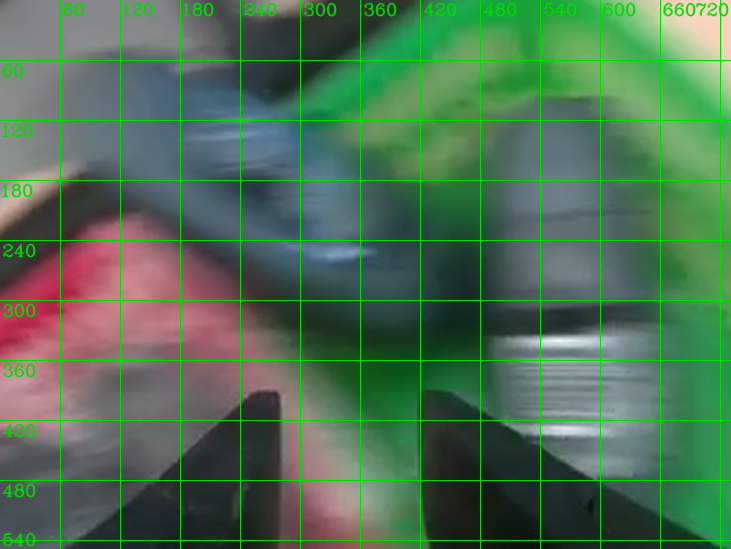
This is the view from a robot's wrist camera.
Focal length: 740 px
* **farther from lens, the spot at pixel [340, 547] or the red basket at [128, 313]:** The red basket at [128, 313]
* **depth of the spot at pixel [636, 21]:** 168 mm
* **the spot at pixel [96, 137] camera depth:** 127 mm
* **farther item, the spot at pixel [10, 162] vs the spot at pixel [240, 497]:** The spot at pixel [10, 162]
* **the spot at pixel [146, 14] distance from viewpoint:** 1507 mm
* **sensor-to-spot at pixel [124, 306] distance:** 190 mm
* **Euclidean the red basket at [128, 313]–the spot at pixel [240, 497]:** 131 mm
